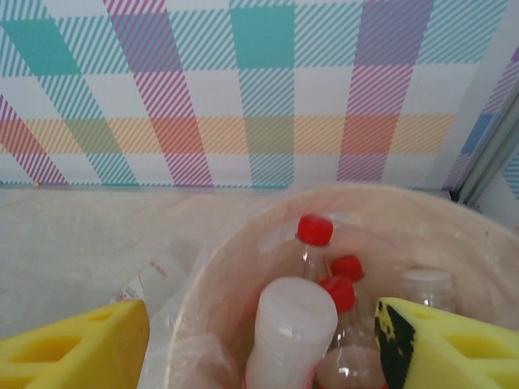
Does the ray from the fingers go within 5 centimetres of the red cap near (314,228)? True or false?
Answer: False
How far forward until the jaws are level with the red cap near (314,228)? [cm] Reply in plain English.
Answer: Approx. 16.1 centimetres.
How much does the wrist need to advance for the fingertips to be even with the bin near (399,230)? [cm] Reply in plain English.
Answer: The bin near (399,230) is 15.9 centimetres ahead.
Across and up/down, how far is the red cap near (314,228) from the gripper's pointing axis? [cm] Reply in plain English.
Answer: It's 4.7 centimetres to the right and 7.2 centimetres down.
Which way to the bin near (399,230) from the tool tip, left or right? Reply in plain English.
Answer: Right, as far as I can tell.
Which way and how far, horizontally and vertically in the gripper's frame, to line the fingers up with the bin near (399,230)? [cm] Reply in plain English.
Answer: In gripper coordinates, pointing the fingers straight at the bin near (399,230) calls for a shift of 11.8 centimetres to the right and 7.1 centimetres down.
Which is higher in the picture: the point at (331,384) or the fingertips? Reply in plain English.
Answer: In the picture, the fingertips appear higher than the point at (331,384).
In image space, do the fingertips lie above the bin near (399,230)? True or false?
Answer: False.
